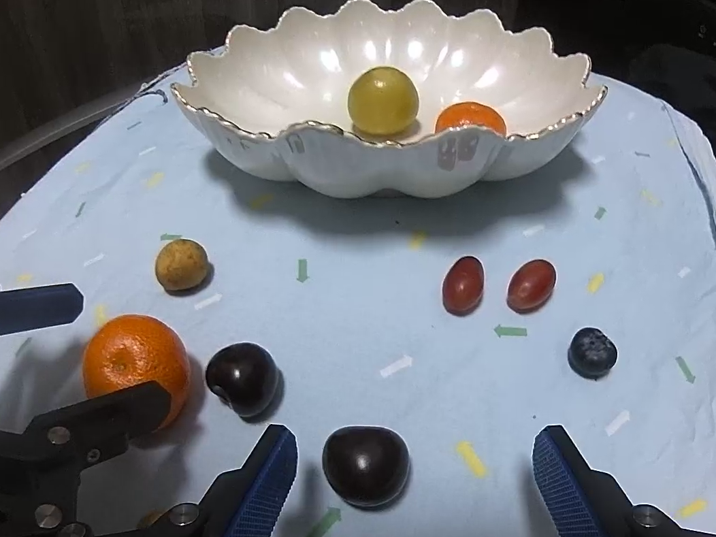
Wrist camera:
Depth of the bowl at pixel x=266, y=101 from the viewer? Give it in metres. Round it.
0.28 m.
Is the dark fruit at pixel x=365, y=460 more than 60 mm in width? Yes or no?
No.
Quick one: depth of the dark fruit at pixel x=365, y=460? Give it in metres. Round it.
0.13 m.
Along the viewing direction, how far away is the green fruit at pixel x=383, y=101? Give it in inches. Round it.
9 in.
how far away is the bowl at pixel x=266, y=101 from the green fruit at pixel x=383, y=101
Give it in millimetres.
112 mm.
